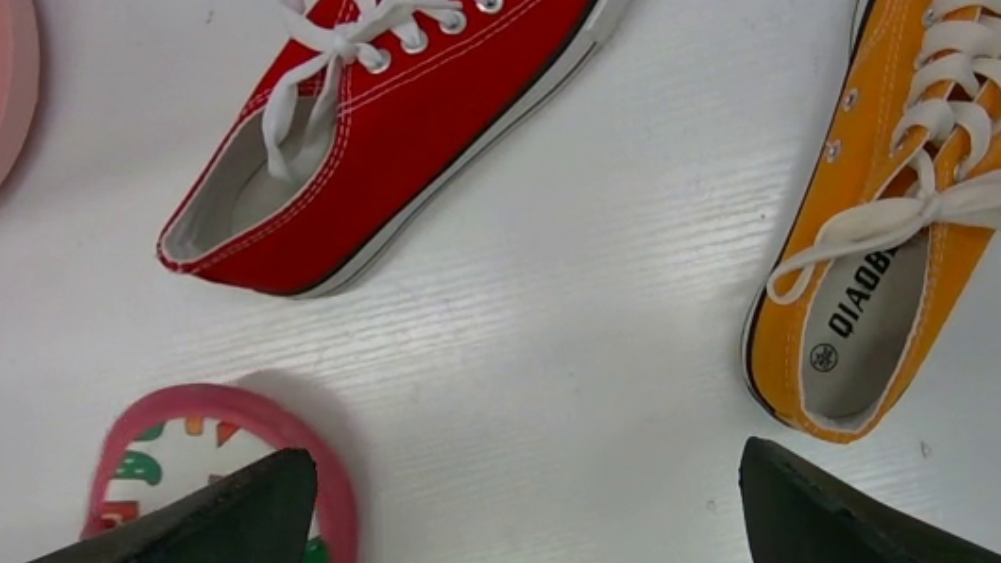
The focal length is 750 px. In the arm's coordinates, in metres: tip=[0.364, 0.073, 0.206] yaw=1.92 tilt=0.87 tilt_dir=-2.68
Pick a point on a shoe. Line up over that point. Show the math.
Shoe: at (986, 0)
Going straight down, the gripper lands at: (594, 402)
Gap right in the picture ≈ 0.133 m
Gap up in the picture ≈ 0.134 m
Picture right, in the arm's axes = (cos(yaw), sin(yaw)) = (cos(1.92), sin(1.92)) = (-0.342, 0.940)
Picture up, in the arm's axes = (-sin(yaw), cos(yaw)) = (-0.940, -0.342)
Move = gap right × picture right + gap up × picture up = 0.133 × (-0.342, 0.940) + 0.134 × (-0.940, -0.342) = (-0.171, 0.079) m
Goal = tip + move = (0.364, 0.073) + (-0.171, 0.079) = (0.193, 0.152) m
Length of the move = √((-0.171)² + 0.079²) = 0.188 m
Lined up already (within 0.02 m)? 0.188 ≥ 0.02, so no
